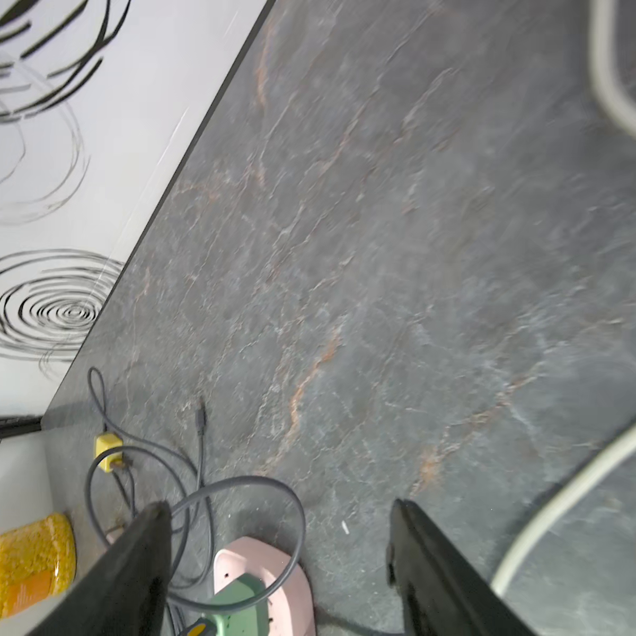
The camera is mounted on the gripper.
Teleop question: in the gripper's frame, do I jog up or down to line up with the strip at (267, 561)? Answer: Down.
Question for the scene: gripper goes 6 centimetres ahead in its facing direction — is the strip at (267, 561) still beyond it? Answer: Yep.
